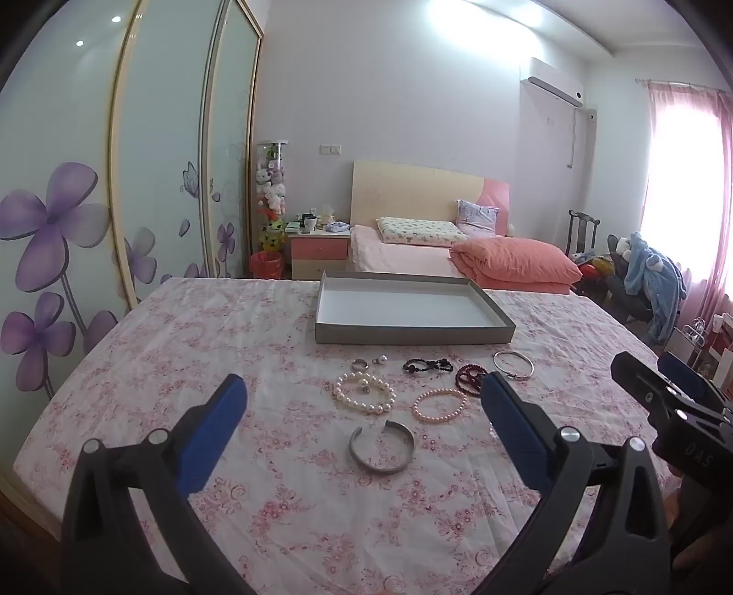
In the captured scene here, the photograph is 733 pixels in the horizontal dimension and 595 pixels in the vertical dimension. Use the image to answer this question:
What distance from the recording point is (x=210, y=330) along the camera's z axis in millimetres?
404

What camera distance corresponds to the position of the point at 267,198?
2.02m

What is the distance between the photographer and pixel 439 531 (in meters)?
0.17

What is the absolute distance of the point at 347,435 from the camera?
267 mm

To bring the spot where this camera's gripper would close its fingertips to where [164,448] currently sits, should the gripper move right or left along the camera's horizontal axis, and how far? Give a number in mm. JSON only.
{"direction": "left", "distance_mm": 56}

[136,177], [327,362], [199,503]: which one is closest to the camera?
[199,503]

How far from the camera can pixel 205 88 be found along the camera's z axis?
3.428 ft

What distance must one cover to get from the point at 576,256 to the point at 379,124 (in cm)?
213.1

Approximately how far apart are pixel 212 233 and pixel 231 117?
0.86 meters

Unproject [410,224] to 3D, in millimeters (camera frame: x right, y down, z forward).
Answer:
(357, -591, 2155)

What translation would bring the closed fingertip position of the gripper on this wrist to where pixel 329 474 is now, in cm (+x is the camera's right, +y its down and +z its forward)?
(-3.3, 12.7, 9.0)

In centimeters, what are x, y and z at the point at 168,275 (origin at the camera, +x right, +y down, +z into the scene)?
(-91.9, -11.0, 108.5)

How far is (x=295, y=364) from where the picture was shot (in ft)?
1.18

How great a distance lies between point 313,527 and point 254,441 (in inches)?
4.24

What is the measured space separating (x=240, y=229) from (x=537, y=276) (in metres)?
2.12

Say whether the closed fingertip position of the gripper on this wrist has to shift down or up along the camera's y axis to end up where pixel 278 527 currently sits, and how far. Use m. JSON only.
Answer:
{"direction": "down", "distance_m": 0.152}

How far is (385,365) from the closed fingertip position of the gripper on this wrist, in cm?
25.1

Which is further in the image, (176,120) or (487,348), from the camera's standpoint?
(176,120)

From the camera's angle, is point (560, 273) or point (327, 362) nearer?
point (327, 362)

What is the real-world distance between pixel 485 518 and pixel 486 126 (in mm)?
2818

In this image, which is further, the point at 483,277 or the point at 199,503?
the point at 483,277

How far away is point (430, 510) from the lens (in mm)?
191

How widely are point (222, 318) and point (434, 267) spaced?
1.40m

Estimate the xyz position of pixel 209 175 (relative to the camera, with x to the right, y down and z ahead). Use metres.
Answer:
(-0.891, -0.709, 1.324)

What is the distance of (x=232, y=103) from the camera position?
144.8cm

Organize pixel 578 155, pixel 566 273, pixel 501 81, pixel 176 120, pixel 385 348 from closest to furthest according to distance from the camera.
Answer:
1. pixel 385 348
2. pixel 176 120
3. pixel 566 273
4. pixel 501 81
5. pixel 578 155

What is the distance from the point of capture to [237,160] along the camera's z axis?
1.79 m
